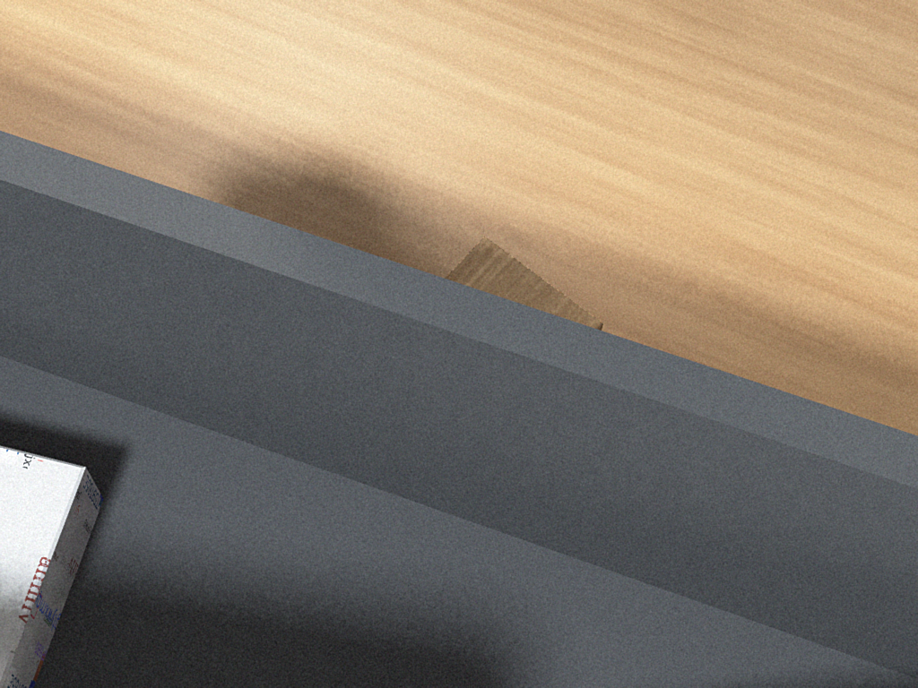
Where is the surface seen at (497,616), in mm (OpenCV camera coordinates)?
(10, 75, 412)

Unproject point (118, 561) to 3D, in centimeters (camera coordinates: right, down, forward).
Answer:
(-9.4, 6.0, 41.6)

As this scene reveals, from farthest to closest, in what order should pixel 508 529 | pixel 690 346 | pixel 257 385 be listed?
pixel 690 346, pixel 508 529, pixel 257 385

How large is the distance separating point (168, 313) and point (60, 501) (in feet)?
0.214

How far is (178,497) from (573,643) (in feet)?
0.384

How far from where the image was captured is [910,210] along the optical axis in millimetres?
475

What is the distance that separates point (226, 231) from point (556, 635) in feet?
0.504

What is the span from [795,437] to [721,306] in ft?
0.494

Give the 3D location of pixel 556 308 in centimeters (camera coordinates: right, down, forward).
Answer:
(2.6, -1.0, 41.0)

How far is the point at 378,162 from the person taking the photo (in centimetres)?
47.6

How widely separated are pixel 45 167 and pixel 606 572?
0.188 meters

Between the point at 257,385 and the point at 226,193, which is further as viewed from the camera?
the point at 226,193

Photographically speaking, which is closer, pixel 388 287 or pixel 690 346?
pixel 388 287

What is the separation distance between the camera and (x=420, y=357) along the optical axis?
336 mm

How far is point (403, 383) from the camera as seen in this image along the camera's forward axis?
0.353 metres

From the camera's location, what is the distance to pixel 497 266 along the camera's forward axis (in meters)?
0.415

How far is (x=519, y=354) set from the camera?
31.7 centimetres

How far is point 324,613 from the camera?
0.411 m

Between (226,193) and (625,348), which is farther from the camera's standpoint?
(226,193)

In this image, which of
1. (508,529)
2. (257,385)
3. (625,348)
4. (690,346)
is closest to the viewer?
(625,348)

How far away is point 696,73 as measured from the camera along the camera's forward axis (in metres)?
0.494

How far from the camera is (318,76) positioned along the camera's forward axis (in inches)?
19.27

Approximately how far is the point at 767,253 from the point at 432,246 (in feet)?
0.340
